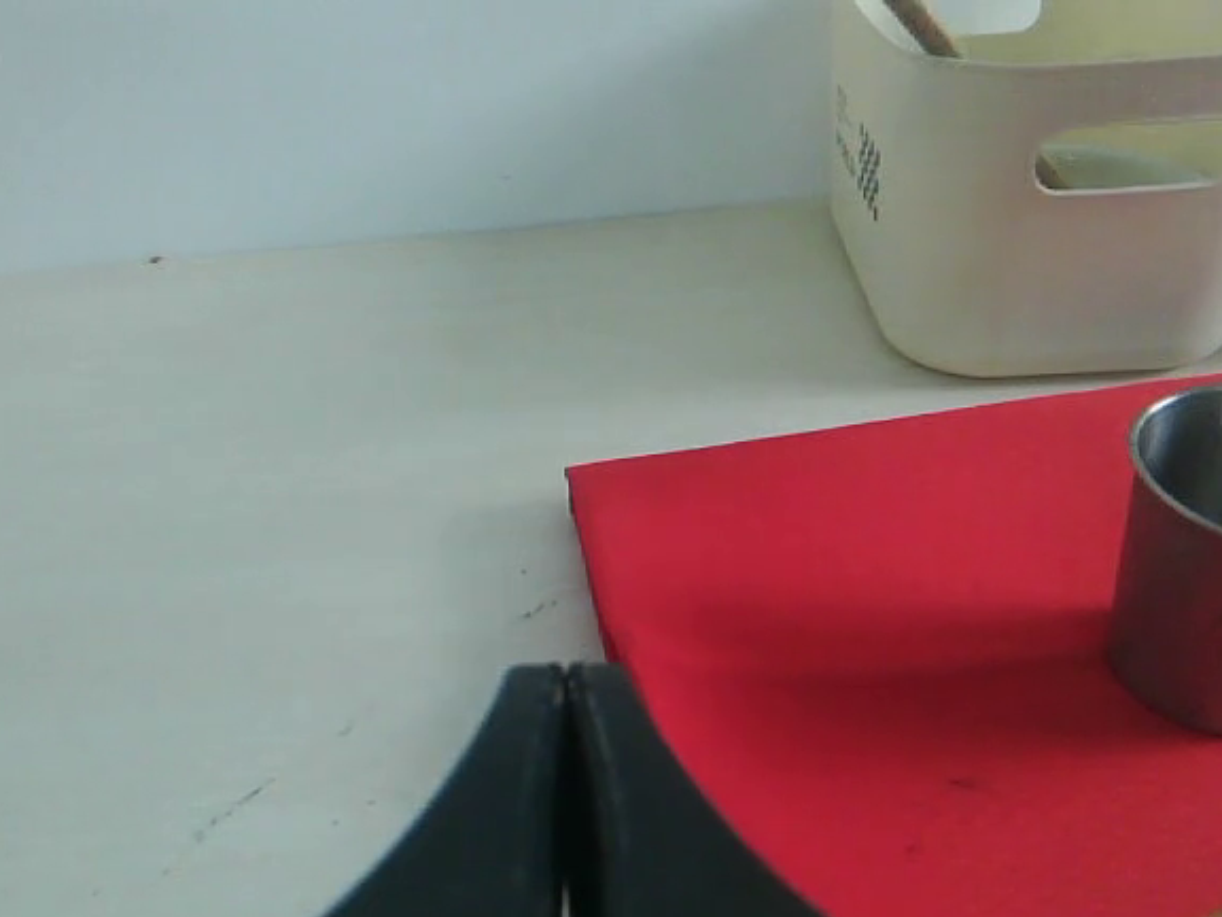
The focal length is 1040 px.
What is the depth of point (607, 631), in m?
0.35
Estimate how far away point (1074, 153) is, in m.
0.57
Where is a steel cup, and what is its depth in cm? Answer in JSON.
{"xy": [1189, 557], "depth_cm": 27.3}
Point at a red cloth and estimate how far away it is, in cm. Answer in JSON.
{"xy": [864, 639], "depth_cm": 33.9}
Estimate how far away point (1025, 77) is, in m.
0.39
